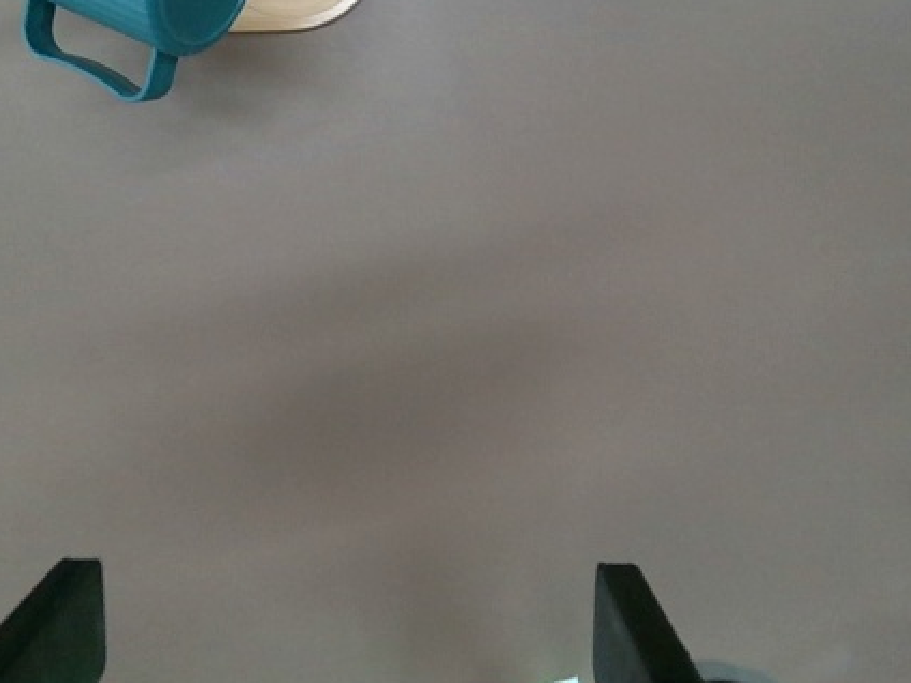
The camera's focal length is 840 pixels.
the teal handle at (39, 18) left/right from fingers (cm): left 16
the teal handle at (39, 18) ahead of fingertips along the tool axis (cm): 24
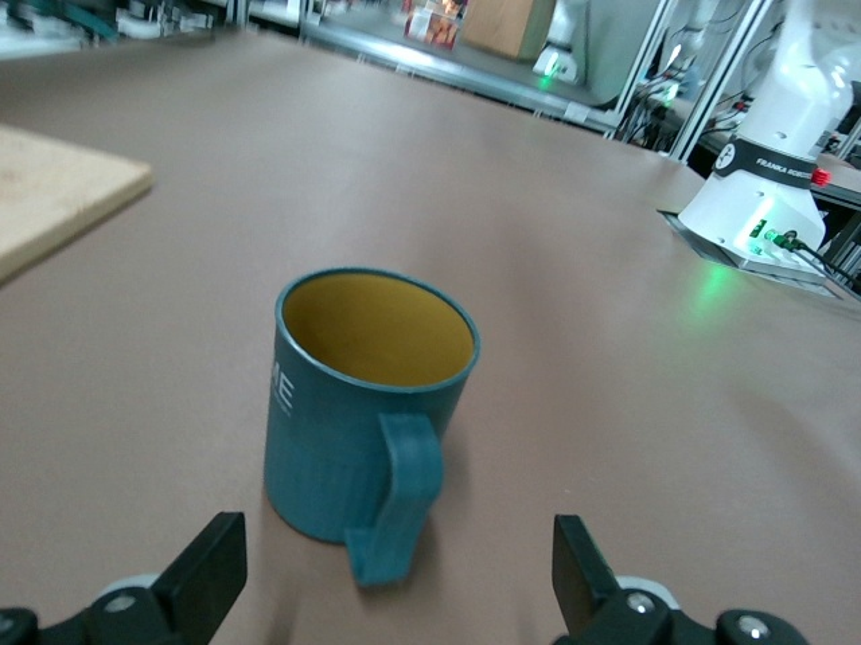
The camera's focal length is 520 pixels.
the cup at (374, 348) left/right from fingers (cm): left 2
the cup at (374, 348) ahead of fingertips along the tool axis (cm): 9
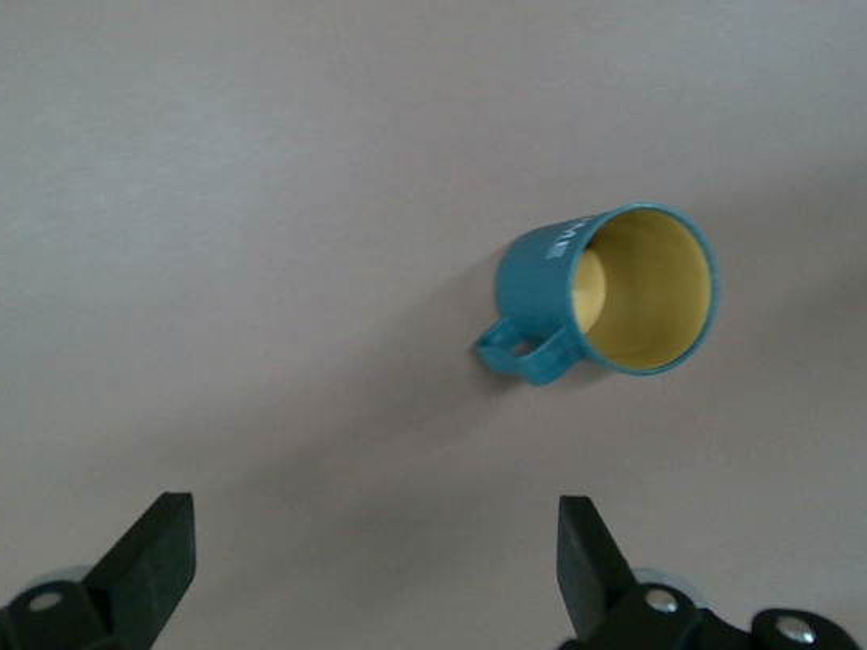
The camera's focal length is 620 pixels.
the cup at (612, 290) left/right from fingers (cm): right 12
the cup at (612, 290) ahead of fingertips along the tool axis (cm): 20
